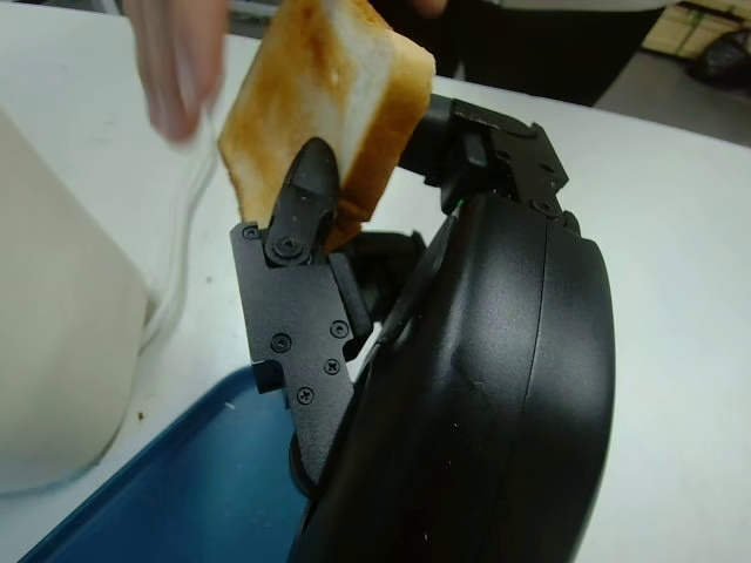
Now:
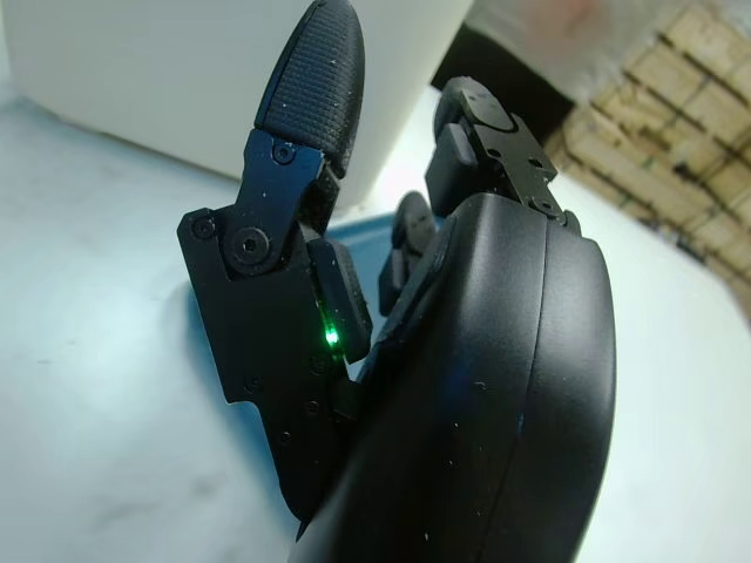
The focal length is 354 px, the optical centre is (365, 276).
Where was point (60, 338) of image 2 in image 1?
out of view
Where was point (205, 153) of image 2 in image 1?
out of view
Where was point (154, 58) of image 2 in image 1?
out of view
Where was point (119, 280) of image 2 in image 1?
out of view
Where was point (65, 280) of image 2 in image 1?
out of view
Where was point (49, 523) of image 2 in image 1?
out of view
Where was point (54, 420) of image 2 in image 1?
out of view
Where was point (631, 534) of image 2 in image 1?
out of view
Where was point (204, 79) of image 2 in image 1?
out of view
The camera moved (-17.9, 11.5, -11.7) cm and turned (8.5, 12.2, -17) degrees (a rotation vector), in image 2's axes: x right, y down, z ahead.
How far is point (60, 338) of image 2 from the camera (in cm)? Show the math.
In image 1: out of view, so can't triangulate
Estimated depth ~ 15.0 cm
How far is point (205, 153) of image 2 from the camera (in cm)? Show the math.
In image 1: out of view, so can't triangulate
Estimated depth ~ 22.1 cm
